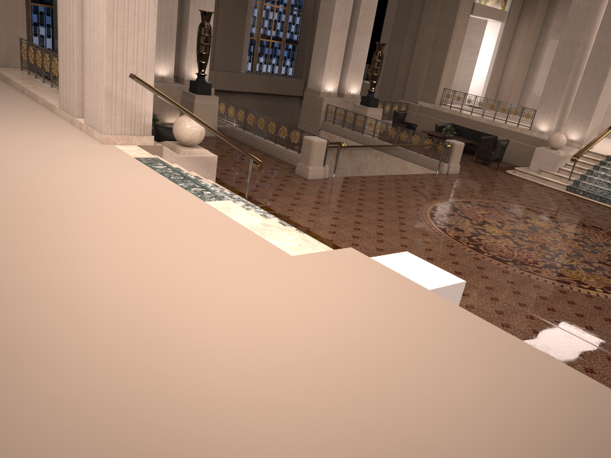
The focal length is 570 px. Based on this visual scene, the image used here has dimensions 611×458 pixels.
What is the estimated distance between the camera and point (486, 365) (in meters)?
3.88

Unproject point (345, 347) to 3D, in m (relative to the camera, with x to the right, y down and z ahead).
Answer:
(0.27, 0.80, 3.80)

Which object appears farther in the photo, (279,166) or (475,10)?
(475,10)

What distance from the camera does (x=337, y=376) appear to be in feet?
11.3

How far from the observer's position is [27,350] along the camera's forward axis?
10.4ft

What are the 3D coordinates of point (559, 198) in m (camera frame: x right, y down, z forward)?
(6.48, -0.76, 14.71)

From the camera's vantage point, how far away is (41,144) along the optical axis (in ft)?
24.5

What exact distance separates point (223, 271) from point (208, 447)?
2127mm

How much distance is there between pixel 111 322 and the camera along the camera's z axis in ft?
11.9

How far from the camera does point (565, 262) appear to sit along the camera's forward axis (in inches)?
384

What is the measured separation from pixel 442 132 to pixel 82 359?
55.3 feet

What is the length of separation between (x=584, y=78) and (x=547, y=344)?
1287cm

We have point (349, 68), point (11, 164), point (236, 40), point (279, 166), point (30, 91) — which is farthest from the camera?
point (236, 40)

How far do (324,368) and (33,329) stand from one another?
1.78 meters

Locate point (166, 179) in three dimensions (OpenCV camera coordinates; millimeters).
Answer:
(-1647, -583, 6911)

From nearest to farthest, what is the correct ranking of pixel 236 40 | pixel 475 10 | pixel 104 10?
pixel 104 10 < pixel 475 10 < pixel 236 40

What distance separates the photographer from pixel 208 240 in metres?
5.25

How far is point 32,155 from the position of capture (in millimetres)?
6915

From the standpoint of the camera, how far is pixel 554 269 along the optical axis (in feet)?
30.4

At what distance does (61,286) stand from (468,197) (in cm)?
1064

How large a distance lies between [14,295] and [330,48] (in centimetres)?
1585

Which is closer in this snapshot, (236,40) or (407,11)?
(407,11)

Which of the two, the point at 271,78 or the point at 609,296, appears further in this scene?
the point at 271,78
